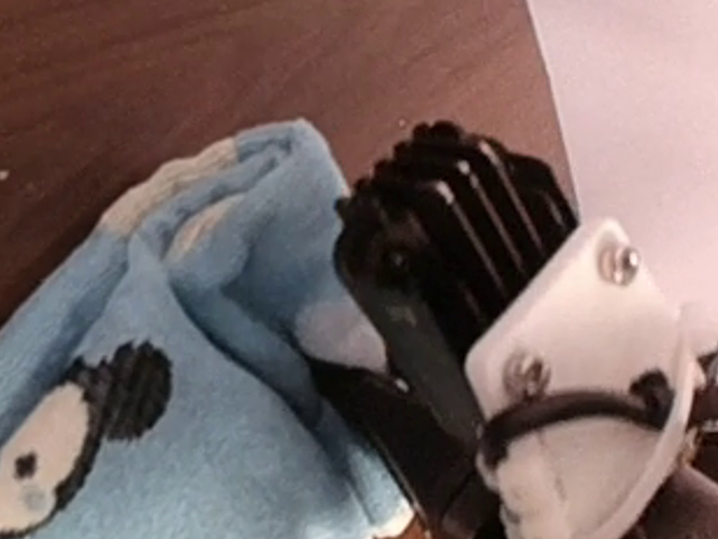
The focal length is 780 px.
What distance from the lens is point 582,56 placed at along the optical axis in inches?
21.90

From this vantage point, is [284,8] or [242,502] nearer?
[242,502]

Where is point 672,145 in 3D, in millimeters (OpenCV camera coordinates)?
(239, -96, 561)

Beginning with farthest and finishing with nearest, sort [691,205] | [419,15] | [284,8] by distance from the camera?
[691,205] > [419,15] > [284,8]

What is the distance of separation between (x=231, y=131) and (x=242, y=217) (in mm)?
56

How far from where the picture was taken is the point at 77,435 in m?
0.148

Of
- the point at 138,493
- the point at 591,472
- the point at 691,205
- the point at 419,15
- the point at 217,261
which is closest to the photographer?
the point at 591,472

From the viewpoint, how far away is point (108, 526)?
0.517 ft

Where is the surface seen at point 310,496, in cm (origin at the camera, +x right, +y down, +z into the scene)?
(-1.3, 6.5, 21.6)

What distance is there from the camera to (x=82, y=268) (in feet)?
0.562

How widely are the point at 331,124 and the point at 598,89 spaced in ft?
1.144

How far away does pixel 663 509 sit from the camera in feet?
0.512

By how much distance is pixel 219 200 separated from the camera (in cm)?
18.8

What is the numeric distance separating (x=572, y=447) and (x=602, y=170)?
514 millimetres

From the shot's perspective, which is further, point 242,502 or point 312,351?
point 312,351

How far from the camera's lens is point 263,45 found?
9.91 inches

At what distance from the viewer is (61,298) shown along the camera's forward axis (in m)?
0.165

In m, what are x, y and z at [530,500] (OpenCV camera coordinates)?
(0.028, 0.036, 0.117)

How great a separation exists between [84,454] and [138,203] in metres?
0.067

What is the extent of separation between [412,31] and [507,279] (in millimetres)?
257

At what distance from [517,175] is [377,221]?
2.2 centimetres

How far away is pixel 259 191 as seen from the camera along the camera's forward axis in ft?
0.617

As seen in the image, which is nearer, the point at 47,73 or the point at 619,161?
the point at 47,73
